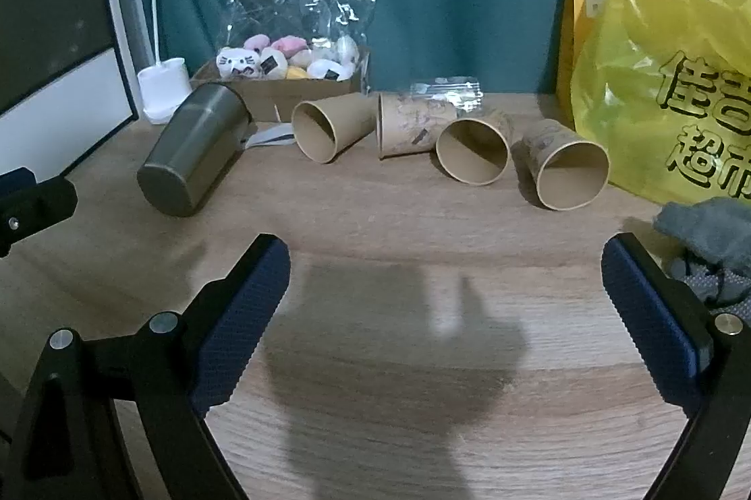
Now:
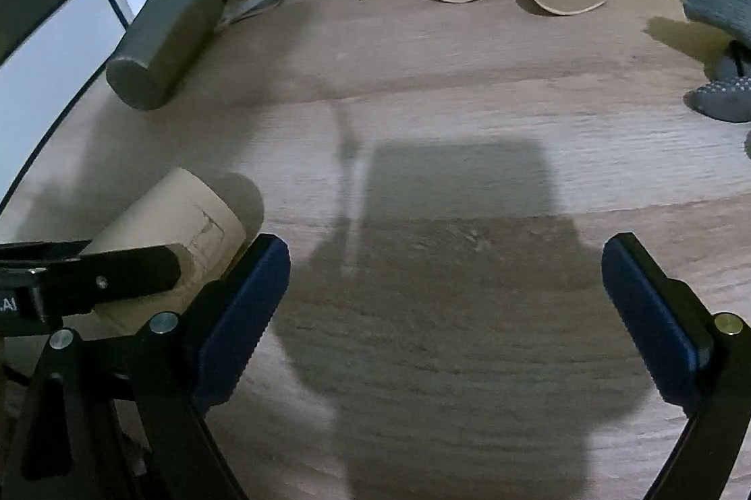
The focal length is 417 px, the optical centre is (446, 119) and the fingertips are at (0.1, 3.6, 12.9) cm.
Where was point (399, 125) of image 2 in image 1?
[432, 294]
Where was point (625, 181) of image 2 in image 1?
[602, 348]
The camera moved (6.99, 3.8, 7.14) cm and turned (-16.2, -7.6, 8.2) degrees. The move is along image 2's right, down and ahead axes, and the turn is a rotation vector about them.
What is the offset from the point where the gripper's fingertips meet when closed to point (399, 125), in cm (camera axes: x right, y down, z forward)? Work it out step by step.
Same point in image 1: (432, 294)
Lens distortion: small
Without the rotation = (432, 294) rotated by (16.2, 7.6, -8.2) degrees = (502, 164)
Shift in x = 502 - 399 = 103 px
Pixels from centre = 502 - 446 = 56 px
Depth = (focal length * move right - pixels from centre * move ahead) / shift = (417 * 6.99 - 56 * 7.14) / 103 = (2914.83 - 399.84) / 103 = 2514.99 / 103 = 24.4 cm
Right of the camera = (x - centre x) * depth / focal length = (399 - 446) * 24.4 / 417 = -2.8 cm
Down from the camera = (y - centre y) * depth / focal length = (125 - 119) * 24.4 / 417 = 0.4 cm
From the fingertips = (right, down, depth) - fingertips = (-2.8, 0.4, 24.4) - (0.1, 3.6, 12.9) = (-2.9, -3.2, 11.5) cm
Would closing now pinch that exact spot? no
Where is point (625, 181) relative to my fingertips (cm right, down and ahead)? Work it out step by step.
Same point in image 1: (602, 348)
Lens distortion: too large to triangulate
Depth ≈ 17.7 cm
Right of the camera ≈ 8.2 cm
Down from the camera ≈ 2.8 cm
From the fingertips = (right, down, depth) - fingertips = (8.2, 2.8, 17.7) - (0.1, 3.6, 12.9) = (8.1, -0.8, 4.8) cm
Would closing now pinch that exact spot? no
